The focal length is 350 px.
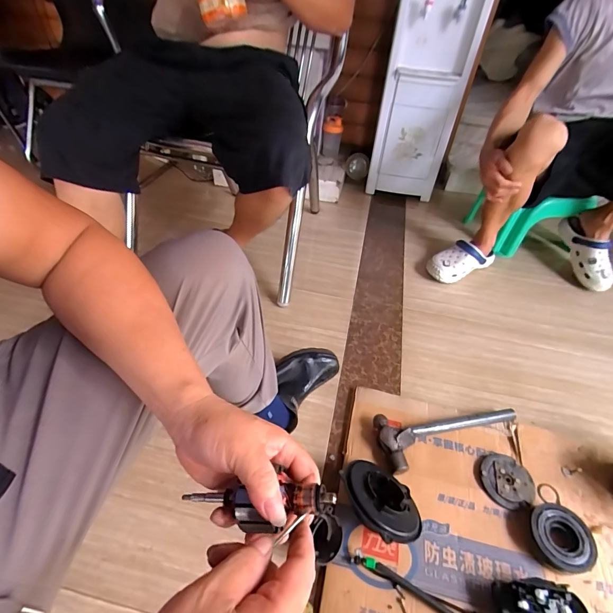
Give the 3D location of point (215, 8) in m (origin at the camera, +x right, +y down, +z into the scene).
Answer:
(-0.198, -0.650, 0.769)

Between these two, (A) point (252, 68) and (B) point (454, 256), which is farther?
(B) point (454, 256)

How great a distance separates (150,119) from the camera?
0.857m

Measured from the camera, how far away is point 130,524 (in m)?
0.643

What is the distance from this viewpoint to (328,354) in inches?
32.90

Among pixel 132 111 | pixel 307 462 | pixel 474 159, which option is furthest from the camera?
pixel 474 159

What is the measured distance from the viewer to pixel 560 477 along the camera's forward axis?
0.725 metres

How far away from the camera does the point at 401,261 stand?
1.264 metres

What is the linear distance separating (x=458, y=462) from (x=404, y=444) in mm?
129

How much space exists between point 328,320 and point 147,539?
64.7cm

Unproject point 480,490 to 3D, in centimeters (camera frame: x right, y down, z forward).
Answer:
(34.4, 36.4, 69.7)

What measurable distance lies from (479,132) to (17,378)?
218.3 cm

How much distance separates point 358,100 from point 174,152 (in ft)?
3.480

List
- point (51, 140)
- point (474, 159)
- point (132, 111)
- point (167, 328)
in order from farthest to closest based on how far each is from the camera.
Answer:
point (474, 159) > point (132, 111) > point (51, 140) > point (167, 328)

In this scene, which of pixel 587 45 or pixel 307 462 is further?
pixel 587 45

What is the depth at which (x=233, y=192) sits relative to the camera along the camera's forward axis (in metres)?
1.516

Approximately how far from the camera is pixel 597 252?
3.849ft

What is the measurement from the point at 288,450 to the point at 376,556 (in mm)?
457

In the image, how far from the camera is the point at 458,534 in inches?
25.30

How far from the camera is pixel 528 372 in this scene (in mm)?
937

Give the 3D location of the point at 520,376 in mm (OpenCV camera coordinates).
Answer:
(563, 183, 927)

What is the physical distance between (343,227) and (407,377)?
0.721 m
